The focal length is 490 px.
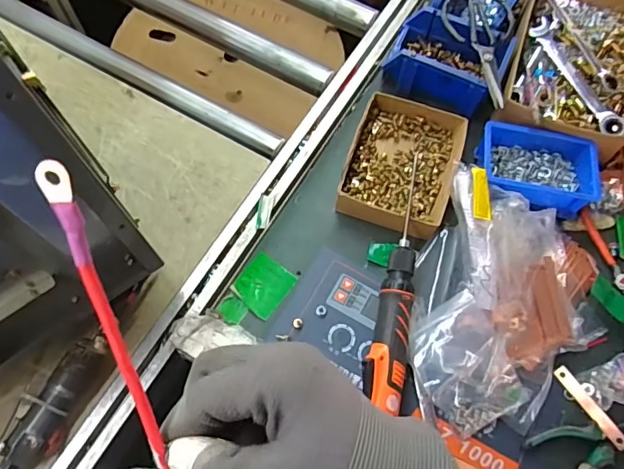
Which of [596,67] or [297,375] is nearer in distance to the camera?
[297,375]

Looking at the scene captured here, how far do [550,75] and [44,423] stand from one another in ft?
2.56

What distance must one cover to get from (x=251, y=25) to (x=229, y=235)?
1.837 ft

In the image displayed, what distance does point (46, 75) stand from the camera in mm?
755

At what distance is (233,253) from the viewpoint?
649 millimetres

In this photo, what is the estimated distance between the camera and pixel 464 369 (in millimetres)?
546

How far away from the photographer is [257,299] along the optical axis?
0.59 metres

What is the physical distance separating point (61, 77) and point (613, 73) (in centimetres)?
80.0

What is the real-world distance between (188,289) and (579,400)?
48.4cm

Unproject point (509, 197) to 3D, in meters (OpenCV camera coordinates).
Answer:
(0.235, -0.043, 0.587)

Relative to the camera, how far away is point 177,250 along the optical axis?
0.65m

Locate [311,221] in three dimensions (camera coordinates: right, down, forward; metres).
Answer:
(0.000, -0.016, 0.644)

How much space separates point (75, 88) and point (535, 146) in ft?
2.18

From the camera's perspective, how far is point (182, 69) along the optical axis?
0.96 metres

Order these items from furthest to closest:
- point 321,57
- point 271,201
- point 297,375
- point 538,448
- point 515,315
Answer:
point 321,57 > point 271,201 > point 515,315 > point 538,448 > point 297,375

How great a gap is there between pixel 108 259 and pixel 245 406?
424mm

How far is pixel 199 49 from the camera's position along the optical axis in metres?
0.99

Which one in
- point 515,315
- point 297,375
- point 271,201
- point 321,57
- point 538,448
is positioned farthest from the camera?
point 321,57

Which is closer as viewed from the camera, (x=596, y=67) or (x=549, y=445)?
(x=549, y=445)

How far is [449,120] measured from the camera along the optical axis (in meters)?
0.68

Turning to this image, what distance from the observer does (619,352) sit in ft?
1.89

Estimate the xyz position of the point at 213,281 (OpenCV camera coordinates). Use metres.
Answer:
(-0.126, 0.061, 0.634)

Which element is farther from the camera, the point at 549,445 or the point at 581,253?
the point at 581,253
